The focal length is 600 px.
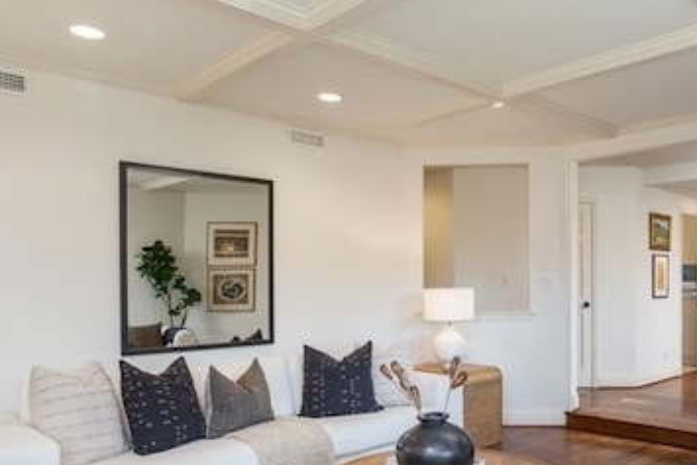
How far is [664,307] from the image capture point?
6605 millimetres

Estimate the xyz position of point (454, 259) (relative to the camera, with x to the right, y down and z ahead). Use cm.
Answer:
(112, 29, 616)

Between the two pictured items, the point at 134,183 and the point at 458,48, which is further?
the point at 134,183

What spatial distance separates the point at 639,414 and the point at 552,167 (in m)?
2.29

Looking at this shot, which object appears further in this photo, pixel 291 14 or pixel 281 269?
pixel 281 269

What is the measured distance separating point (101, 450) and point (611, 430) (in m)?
3.76

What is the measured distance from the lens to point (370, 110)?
439 cm

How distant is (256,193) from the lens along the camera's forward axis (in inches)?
175

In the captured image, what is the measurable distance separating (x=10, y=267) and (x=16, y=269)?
0.10ft

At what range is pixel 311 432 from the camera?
3.35 m

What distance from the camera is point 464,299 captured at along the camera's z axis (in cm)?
465

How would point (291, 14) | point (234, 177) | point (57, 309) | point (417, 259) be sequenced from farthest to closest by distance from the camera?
point (417, 259)
point (234, 177)
point (57, 309)
point (291, 14)

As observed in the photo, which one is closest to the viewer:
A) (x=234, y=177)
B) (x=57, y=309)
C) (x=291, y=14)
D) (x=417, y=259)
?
(x=291, y=14)

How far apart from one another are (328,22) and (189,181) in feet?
5.65

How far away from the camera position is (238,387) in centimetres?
353

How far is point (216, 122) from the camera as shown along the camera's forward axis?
438 centimetres

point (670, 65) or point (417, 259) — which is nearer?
point (670, 65)

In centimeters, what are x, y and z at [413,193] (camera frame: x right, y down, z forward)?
(59, -34, 533)

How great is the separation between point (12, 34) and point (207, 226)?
143 centimetres

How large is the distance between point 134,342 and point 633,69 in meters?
3.37

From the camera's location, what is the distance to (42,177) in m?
3.72

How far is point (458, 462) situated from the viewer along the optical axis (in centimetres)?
221

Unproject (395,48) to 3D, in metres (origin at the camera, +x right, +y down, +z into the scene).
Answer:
(0.26, -0.94, 3.23)
